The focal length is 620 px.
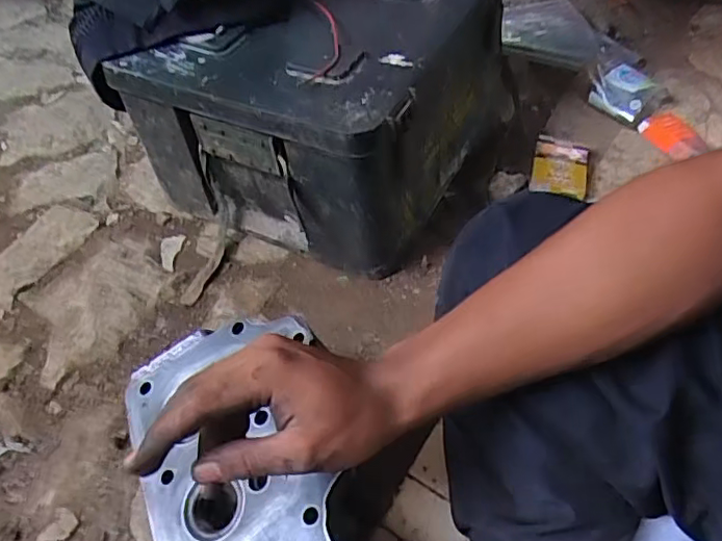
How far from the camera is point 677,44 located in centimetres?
98.0

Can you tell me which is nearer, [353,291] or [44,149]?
[353,291]

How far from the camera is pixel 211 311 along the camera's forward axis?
0.744 m

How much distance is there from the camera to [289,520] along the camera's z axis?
421 millimetres

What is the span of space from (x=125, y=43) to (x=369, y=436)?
0.550 meters

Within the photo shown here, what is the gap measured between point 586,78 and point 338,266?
48.4 cm

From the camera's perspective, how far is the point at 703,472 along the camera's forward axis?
15.57 inches

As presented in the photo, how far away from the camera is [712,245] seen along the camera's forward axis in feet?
1.164

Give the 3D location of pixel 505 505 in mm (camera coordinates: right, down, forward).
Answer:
(100, 164, 426)

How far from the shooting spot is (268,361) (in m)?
0.342

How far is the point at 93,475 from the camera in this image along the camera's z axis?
0.596 metres

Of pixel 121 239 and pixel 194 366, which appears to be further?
pixel 121 239

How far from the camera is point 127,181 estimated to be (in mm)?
921

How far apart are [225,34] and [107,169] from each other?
1.198 feet

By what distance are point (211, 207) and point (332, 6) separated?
0.285 meters

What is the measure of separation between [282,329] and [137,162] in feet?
1.848

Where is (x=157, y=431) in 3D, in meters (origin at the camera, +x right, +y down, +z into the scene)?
(-0.107, 0.085, 0.322)

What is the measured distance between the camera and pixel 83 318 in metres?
0.734

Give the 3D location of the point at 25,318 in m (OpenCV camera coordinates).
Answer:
(-0.410, 0.059, 0.747)

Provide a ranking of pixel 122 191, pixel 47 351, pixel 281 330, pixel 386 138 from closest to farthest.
pixel 281 330
pixel 386 138
pixel 47 351
pixel 122 191

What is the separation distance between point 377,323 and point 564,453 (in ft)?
1.067

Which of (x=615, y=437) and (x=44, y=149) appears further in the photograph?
(x=44, y=149)

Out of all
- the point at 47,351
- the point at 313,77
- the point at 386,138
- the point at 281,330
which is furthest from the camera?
the point at 47,351
